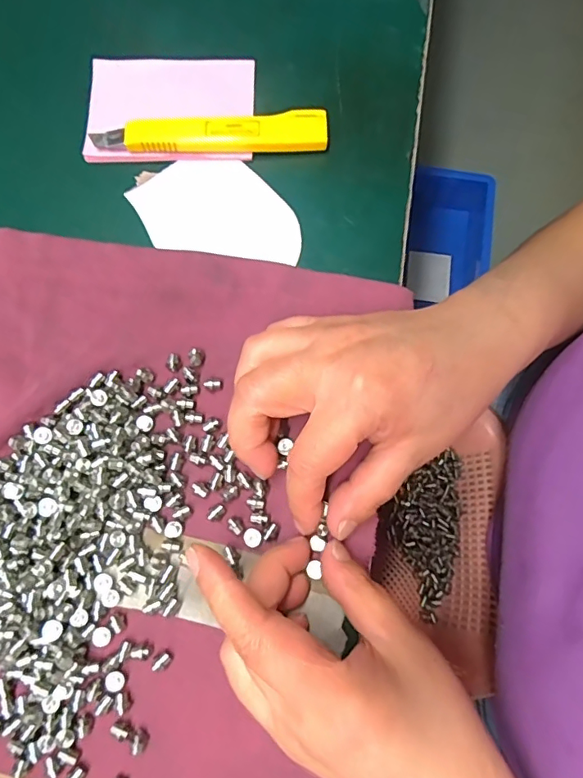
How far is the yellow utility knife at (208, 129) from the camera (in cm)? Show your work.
Edges: (89, 135), (329, 133)
Real span across the view ≈ 13.4 cm
Span in pixels = √((329 − 89)² + (135 − 133)²) = 240 px
Focal length ≈ 500 px
Depth = focal length × real span / span in pixels = 500 × 13.4 / 240 = 27.9 cm
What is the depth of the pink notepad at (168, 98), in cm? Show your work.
Edges: (88, 109), (254, 111)
Real span across the view ≈ 9.7 cm
Span in pixels = √((254 − 88)² + (111 − 109)²) = 166 px
Depth = focal length × real span / span in pixels = 500 × 9.7 / 166 = 29.2 cm
